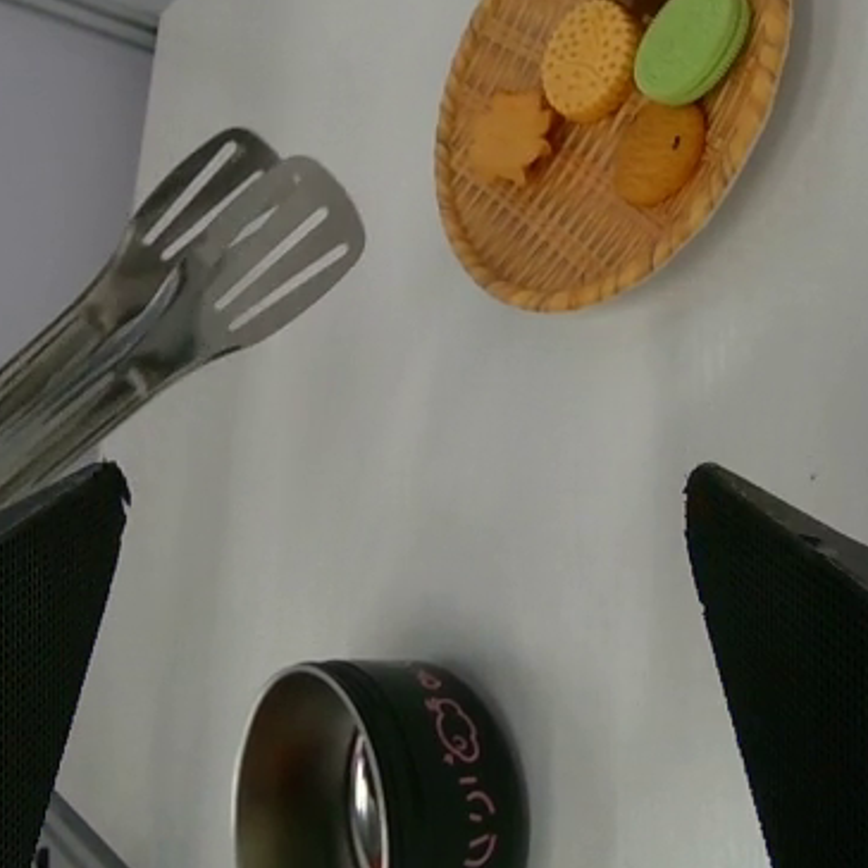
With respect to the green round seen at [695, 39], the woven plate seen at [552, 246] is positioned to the left in the frame.
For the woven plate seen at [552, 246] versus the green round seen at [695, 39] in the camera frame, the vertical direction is down.
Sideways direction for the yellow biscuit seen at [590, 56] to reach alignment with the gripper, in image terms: left.
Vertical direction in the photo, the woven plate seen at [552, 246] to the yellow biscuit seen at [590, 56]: up.
